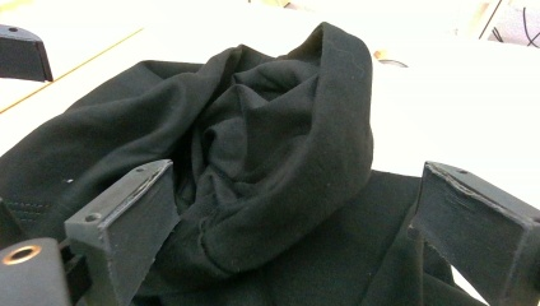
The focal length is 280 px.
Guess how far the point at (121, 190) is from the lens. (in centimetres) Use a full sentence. The z-distance from the camera to the point at (121, 190) is 6.7 centimetres.
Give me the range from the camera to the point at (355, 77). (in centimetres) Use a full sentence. Measured from the camera, the point at (355, 77) is 9.9 centimetres away.
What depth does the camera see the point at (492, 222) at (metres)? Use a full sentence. The point at (492, 222) appears at a camera distance of 0.062 metres.
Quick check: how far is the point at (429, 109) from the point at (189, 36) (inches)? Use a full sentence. The real-world distance between the point at (429, 109) and the point at (189, 36) is approximately 12.0 inches.
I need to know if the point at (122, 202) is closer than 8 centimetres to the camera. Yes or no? yes
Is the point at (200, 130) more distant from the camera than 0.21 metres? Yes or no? no
